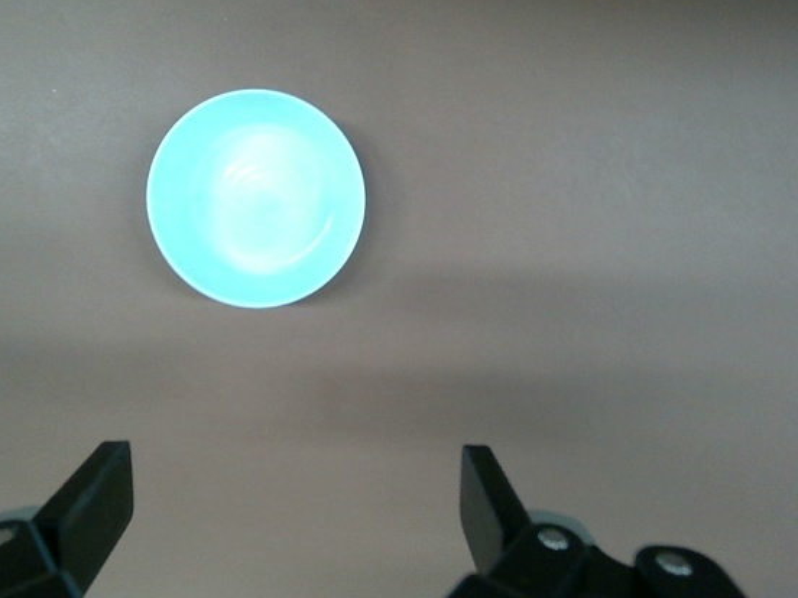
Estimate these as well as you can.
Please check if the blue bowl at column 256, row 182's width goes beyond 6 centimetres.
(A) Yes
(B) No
(A) Yes
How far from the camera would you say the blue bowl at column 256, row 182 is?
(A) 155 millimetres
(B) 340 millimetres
(B) 340 millimetres
